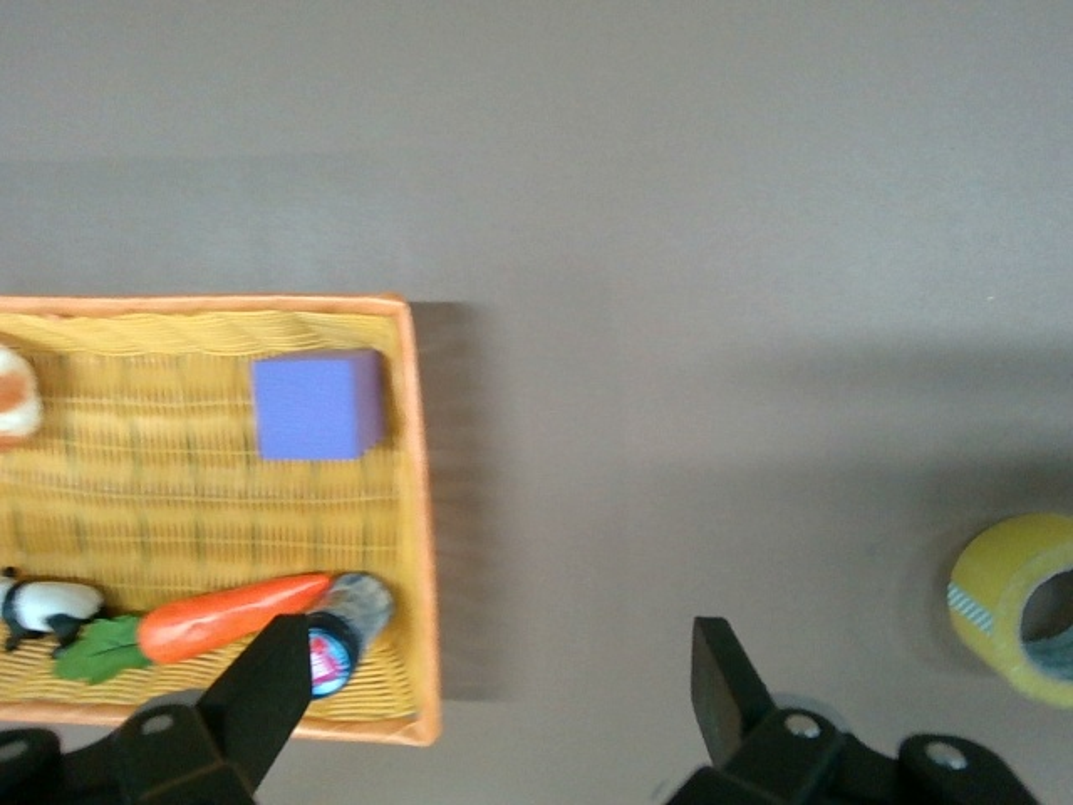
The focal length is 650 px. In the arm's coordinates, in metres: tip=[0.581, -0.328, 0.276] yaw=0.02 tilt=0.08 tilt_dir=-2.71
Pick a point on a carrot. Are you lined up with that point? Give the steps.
Carrot: pixel (235, 616)
Where the gripper would land: (556, 451)
Offset right in the picture ≈ -0.220 m
Offset up in the picture ≈ -0.109 m
Picture right, in the arm's axes = (cos(yaw), sin(yaw)) = (cos(0.02), sin(0.02)) = (1.000, 0.020)
Picture up, in the arm's axes = (-sin(yaw), cos(yaw)) = (-0.020, 1.000)
Move = offset right * picture right + offset up * picture up = -0.220 * (1.000, 0.020) + (-0.109) * (-0.020, 1.000) = (-0.218, -0.113) m
Target = tip + move = (0.581, -0.328) + (-0.218, -0.113) = (0.363, -0.441) m
Distance to move = sqrt((-0.218)^2 + (-0.113)^2) = 0.246 m
Lined up (within 0.02 m)? 0.246 >= 0.02, so no
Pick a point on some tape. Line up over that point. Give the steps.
Tape: pixel (1018, 604)
Where the gripper would land: (556, 451)
Offset right in the picture ≈ 0.276 m
Offset up in the picture ≈ -0.084 m
Picture right, in the arm's axes = (cos(yaw), sin(yaw)) = (cos(0.02), sin(0.02)) = (1.000, 0.020)
Picture up, in the arm's axes = (-sin(yaw), cos(yaw)) = (-0.020, 1.000)
Move = offset right * picture right + offset up * picture up = 0.276 * (1.000, 0.020) + (-0.084) * (-0.020, 1.000) = (0.278, -0.078) m
Target = tip + move = (0.581, -0.328) + (0.278, -0.078) = (0.859, -0.406) m
Distance to move = sqrt(0.278^2 + (-0.078)^2) = 0.289 m
Lined up already (within 0.02 m)? 0.289 >= 0.02, so no
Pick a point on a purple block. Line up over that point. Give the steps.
Purple block: pixel (314, 406)
Where the gripper would land: (556, 451)
Offset right in the picture ≈ -0.138 m
Offset up in the picture ≈ 0.040 m
Picture right, in the arm's axes = (cos(yaw), sin(yaw)) = (cos(0.02), sin(0.02)) = (1.000, 0.020)
Picture up, in the arm's axes = (-sin(yaw), cos(yaw)) = (-0.020, 1.000)
Move = offset right * picture right + offset up * picture up = -0.138 * (1.000, 0.020) + 0.040 * (-0.020, 1.000) = (-0.139, 0.037) m
Target = tip + move = (0.581, -0.328) + (-0.139, 0.037) = (0.442, -0.291) m
Distance to move = sqrt((-0.139)^2 + 0.037^2) = 0.144 m
Lined up already (within 0.02 m)? 0.144 >= 0.02, so no
